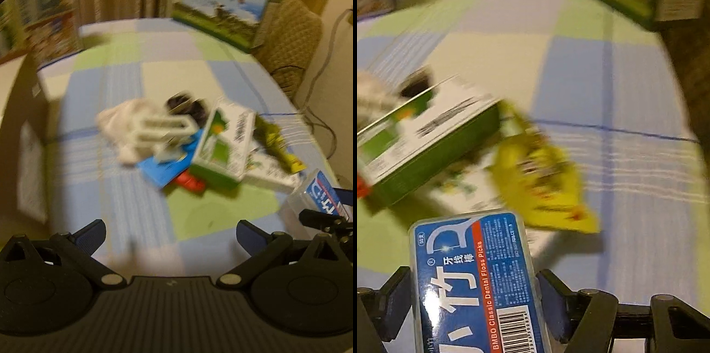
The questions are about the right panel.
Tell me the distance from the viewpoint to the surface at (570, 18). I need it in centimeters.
46.9 centimeters
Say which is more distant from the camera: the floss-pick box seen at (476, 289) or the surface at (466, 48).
the surface at (466, 48)
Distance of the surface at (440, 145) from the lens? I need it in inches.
9.0 inches
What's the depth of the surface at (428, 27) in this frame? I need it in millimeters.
460 millimeters
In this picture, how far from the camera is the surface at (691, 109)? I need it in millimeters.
699 millimeters
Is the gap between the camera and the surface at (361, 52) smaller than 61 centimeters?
yes
